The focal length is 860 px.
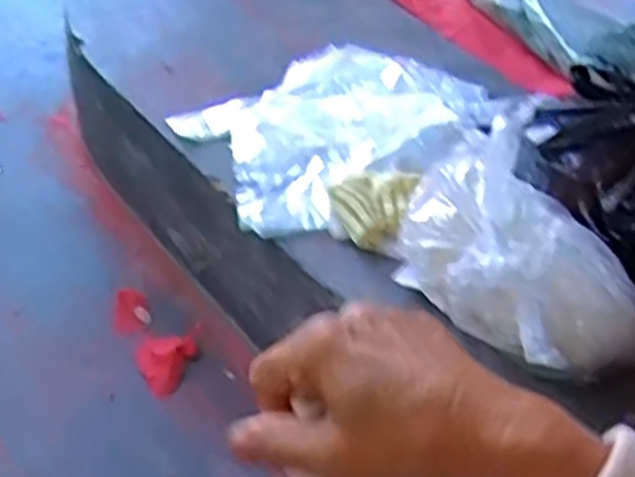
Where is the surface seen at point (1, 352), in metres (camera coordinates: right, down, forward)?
(-0.329, 0.119, 0.893)

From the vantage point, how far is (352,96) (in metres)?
0.974

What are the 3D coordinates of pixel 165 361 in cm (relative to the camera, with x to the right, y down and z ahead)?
(-16.2, 13.1, 91.3)

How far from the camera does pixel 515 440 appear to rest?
0.297m

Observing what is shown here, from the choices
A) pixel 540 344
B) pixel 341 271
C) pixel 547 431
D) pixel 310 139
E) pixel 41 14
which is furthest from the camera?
pixel 41 14

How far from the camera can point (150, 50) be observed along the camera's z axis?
3.374 ft

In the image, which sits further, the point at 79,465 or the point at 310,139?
the point at 310,139

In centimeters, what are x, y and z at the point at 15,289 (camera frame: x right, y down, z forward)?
(-33.7, 5.6, 95.7)

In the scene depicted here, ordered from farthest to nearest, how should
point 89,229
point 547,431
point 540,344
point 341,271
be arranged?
1. point 89,229
2. point 341,271
3. point 540,344
4. point 547,431

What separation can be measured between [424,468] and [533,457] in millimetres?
38

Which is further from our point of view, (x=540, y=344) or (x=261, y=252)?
(x=261, y=252)

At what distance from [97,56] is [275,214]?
0.336 m

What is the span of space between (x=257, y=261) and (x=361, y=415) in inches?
21.93

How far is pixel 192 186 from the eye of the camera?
91.5 cm

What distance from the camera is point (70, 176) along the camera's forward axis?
110.9cm

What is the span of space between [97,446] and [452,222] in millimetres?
411

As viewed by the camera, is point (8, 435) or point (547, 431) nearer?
point (547, 431)

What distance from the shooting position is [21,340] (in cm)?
90.9

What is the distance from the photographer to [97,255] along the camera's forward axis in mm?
1000

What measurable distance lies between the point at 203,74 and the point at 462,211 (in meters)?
0.424

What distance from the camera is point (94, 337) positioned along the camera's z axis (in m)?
0.928

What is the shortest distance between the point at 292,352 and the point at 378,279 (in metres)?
0.453

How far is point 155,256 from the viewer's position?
3.318 ft
